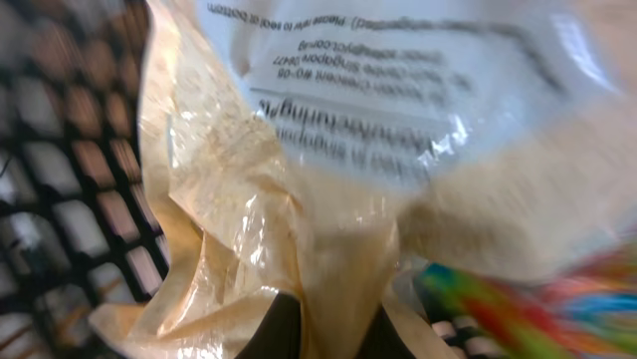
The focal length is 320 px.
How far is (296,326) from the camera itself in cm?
6.6
